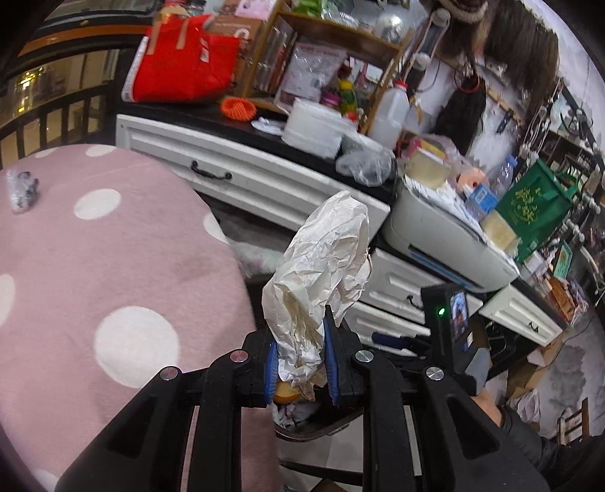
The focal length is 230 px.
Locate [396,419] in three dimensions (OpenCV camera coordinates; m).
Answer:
(0.025, 0.045, 0.047)

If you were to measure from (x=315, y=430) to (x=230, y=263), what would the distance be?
10.54 inches

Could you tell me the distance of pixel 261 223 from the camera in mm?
684

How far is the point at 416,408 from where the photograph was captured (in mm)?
60

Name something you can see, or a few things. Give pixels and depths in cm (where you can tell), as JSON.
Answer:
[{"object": "small crumpled plastic wrapper", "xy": [22, 189]}, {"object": "pink dotted table", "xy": [94, 265]}, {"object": "bin", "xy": [314, 426]}, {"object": "red bag", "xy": [181, 72], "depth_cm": 36.9}, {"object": "crumpled white paper", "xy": [321, 273], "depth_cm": 11.3}]

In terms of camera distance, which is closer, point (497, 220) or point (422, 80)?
point (497, 220)

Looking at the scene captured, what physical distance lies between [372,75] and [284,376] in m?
0.854

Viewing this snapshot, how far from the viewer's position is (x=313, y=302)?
0.106 m

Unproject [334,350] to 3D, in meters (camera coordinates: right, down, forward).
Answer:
(0.012, 0.037, 0.084)

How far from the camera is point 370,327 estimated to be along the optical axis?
0.675 m

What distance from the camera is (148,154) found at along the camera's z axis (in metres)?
0.478

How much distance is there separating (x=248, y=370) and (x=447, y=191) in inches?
20.26

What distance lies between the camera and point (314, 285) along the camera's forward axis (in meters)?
0.109

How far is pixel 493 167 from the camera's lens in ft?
2.151

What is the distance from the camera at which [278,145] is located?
0.434 meters

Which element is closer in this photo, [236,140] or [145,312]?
[145,312]

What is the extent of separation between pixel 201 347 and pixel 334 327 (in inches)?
4.28
